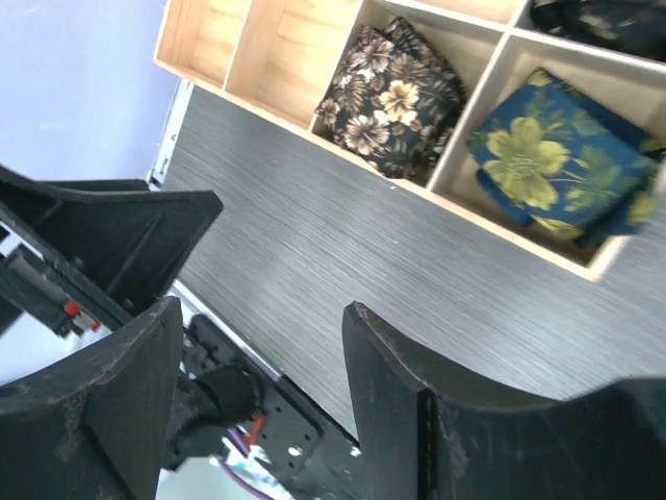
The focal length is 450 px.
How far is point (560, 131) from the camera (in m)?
0.241
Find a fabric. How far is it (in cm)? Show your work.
Pixel: (568, 160)
Opposite edges: (487, 118), (647, 219)
Span in pixels = √((647 - 487)² + (219 - 118)²) = 189 px
Physical span ≈ 10.0 cm
Depth = focal length · physical span / span in pixels = 450 · 10.0 / 189 = 23.8 cm
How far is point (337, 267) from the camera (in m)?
0.417
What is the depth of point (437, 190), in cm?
32.1
